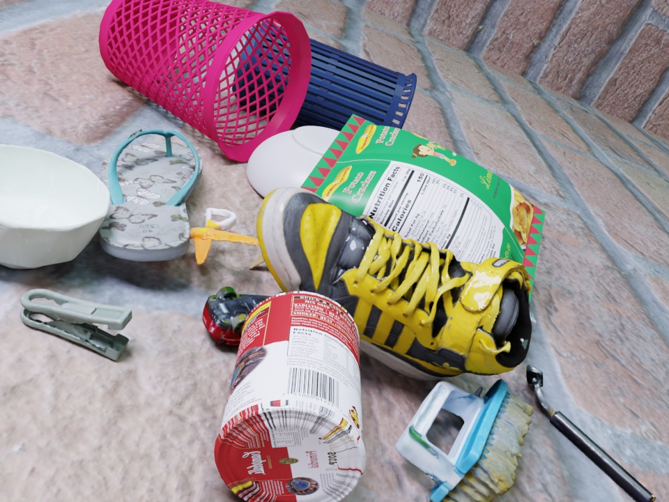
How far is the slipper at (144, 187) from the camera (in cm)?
59.6
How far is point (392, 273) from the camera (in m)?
0.433
